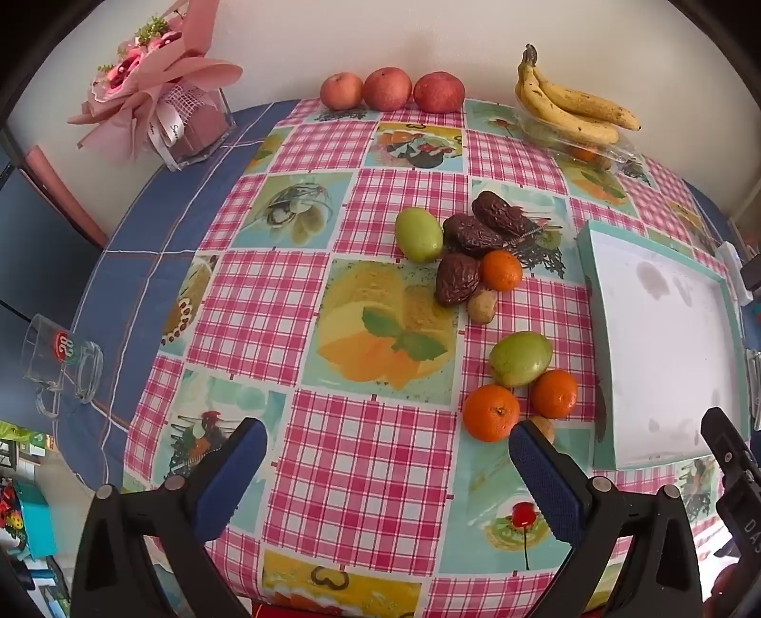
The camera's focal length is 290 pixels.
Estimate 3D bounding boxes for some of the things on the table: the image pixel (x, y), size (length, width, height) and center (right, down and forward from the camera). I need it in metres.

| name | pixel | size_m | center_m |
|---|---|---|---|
| orange fruit | [553, 395] | [0.033, 0.033, 0.028] | [0.121, 0.060, 0.176] |
| orange fruit | [501, 271] | [0.032, 0.029, 0.027] | [0.096, -0.028, 0.221] |
| dried red date | [458, 275] | [0.038, 0.031, 0.027] | [0.058, -0.020, 0.220] |
| green jujube fruit | [418, 235] | [0.042, 0.036, 0.034] | [0.031, -0.056, 0.236] |

